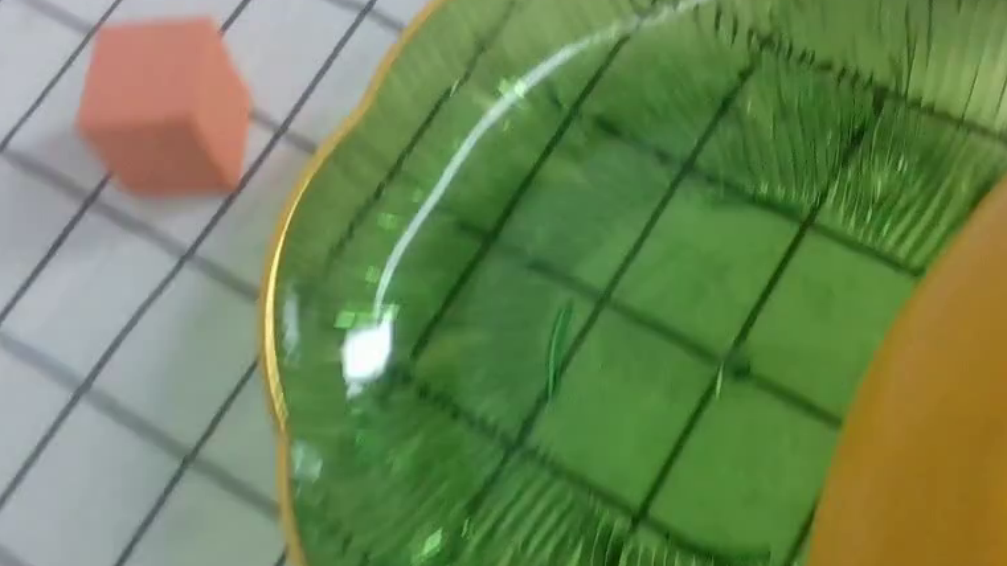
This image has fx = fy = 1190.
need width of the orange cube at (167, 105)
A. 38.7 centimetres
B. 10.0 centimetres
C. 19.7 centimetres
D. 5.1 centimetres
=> D
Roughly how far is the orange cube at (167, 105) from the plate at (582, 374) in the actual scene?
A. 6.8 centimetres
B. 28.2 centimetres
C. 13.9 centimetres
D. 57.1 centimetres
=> C
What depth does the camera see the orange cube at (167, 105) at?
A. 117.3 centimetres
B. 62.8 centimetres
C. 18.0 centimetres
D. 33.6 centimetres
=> D
